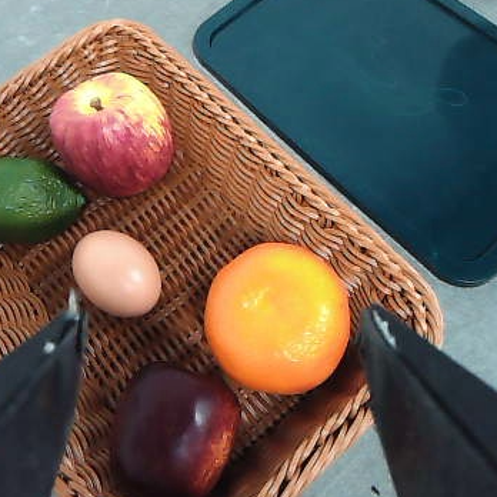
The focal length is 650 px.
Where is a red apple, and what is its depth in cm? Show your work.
Position in the image: (112, 130)
Edge pixels: (86, 81), (141, 191)
Span in pixels = sqrt((141 - 86)**2 + (191 - 81)**2) = 123 px
Real span ~ 7.5 cm
Distance from the camera = focal length * real span / span in pixels = 650 * 7.5 / 123 = 39.6 cm
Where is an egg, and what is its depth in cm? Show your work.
Position in the image: (114, 269)
Edge pixels: (73, 273), (159, 273)
Span in pixels = 159 - 73 = 86 px
Real span ~ 4.9 cm
Distance from the camera = focal length * real span / span in pixels = 650 * 4.9 / 86 = 37.0 cm
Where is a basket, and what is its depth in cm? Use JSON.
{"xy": [234, 193], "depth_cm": 40.9}
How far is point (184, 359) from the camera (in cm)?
37.7
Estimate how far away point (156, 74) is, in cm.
42.5
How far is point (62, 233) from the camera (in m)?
0.413
